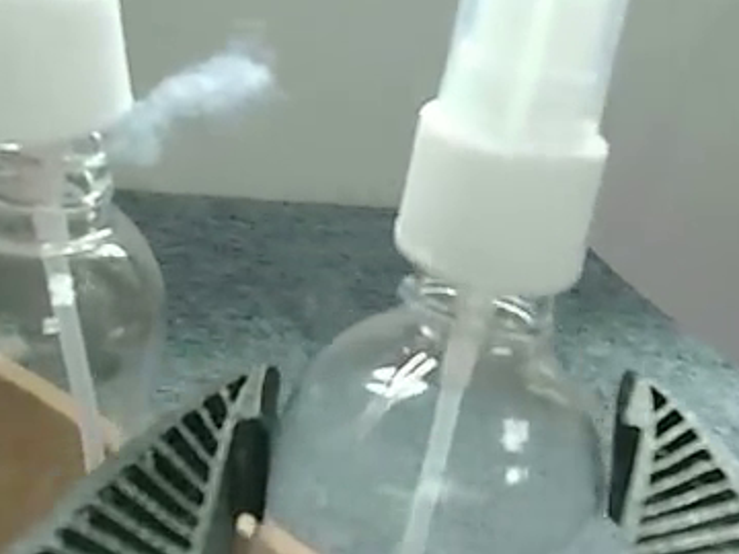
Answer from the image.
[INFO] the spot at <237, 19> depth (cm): 35.8
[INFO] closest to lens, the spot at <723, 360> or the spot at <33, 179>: spot at <33, 179>
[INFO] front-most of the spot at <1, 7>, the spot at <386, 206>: spot at <1, 7>
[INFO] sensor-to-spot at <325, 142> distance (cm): 40.9
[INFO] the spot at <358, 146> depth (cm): 41.7
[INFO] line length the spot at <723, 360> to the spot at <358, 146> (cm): 18.3
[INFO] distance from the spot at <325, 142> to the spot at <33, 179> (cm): 30.8
